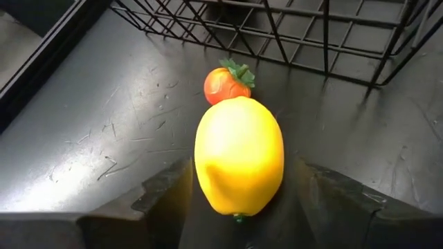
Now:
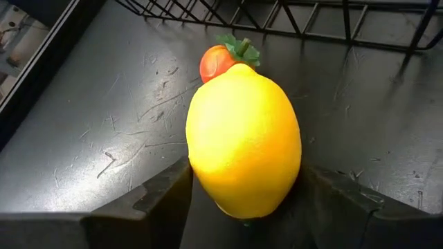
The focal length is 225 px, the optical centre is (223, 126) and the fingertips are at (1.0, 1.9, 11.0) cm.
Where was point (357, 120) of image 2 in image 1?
[331, 136]
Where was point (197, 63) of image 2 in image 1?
[201, 81]
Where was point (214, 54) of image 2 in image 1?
[218, 75]
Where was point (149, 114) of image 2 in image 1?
[151, 122]
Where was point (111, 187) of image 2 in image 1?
[112, 188]
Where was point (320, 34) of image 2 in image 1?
[304, 66]
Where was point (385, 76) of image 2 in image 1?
[353, 103]
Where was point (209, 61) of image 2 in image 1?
[213, 81]
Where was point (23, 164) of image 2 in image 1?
[14, 164]
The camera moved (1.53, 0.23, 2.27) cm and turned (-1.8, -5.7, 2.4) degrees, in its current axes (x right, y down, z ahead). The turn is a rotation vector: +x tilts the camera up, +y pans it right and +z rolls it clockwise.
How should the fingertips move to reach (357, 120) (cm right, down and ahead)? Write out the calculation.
In image 1: (331, 136)
Lens distortion: small
Without the rotation = (331, 136) rotated by (1.8, 5.7, -2.4) degrees = (360, 124)
Parallax in y = 124 - 120 = 4 px, too small to triangulate
Depth by eye ≈ 11.4 cm
Right of the camera = (x - centre x) × depth / focal length = (357 - 223) × 11.4 / 225 = 6.8 cm
Down from the camera = (y - centre y) × depth / focal length = (120 - 126) × 11.4 / 225 = -0.3 cm
From the fingertips = (right, down, depth) - fingertips = (6.8, -0.3, 11.4) - (1.0, 1.9, 11.0) = (5.8, -2.2, 0.4) cm
Is that point where the fingertips would close? no
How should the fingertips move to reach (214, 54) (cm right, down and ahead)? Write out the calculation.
In image 1: (218, 75)
Lens distortion: small
Without the rotation = (218, 75) rotated by (1.8, 5.7, -2.4) degrees = (238, 67)
Parallax in x = 238 - 214 = 24 px
Pixels from centre = 238 - 223 = 15 px
Depth = (focal length × move right - pixels from centre × move ahead) / parallax = (225 × 1.53 - 15 × 2.27) / 24 = (344.25 - 34.05) / 24 = 310.2 / 24 = 12.9 cm
Right of the camera = (x - centre x) × depth / focal length = (214 - 223) × 12.9 / 225 = -0.5 cm
Down from the camera = (y - centre y) × depth / focal length = (54 - 126) × 12.9 / 225 = -4.1 cm
From the fingertips = (right, down, depth) - fingertips = (-0.5, -4.1, 12.9) - (1.0, 1.9, 11.0) = (-1.5, -6.0, 1.9) cm
Is that point where the fingertips would close? no
